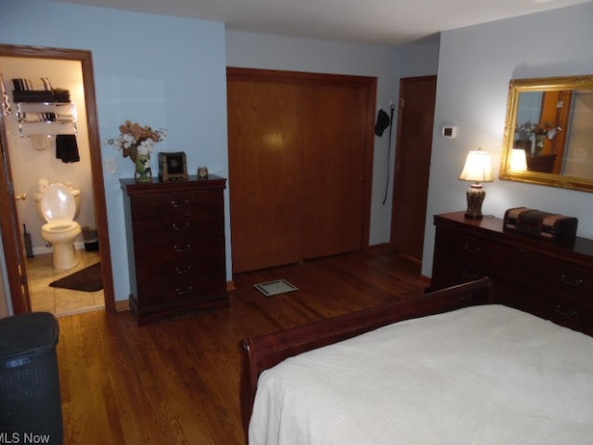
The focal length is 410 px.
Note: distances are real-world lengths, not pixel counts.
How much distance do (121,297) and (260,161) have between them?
1816 millimetres

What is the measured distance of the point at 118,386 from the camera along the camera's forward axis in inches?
97.7

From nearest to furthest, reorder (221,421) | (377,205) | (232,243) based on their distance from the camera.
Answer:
(221,421) < (232,243) < (377,205)

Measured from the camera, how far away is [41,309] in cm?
348

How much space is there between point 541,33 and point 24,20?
3559mm

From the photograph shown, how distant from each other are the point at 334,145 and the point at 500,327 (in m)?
3.15

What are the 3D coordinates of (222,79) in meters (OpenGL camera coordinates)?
(-0.63, 1.22, -3.52)

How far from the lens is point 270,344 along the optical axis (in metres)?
1.55

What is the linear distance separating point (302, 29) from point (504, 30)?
64.3 inches

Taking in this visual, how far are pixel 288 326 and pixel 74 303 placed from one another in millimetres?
1884

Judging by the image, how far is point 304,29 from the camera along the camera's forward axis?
3.63 metres

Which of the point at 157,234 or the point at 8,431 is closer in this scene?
the point at 8,431

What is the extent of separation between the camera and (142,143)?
10.1 feet

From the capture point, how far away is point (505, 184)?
326cm

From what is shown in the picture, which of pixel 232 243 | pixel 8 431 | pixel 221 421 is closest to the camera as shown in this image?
pixel 8 431

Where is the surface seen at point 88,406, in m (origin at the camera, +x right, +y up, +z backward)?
(-1.16, -1.03, -2.30)

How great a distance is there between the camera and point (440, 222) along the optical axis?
3256 mm

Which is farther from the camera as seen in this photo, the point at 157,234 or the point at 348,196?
the point at 348,196

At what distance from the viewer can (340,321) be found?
1717 millimetres

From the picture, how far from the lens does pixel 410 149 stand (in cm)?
468

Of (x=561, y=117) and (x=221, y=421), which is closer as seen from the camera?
(x=221, y=421)

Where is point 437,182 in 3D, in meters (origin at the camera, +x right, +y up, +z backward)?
(1.33, 0.38, -3.86)

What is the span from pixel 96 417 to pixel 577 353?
2313 millimetres
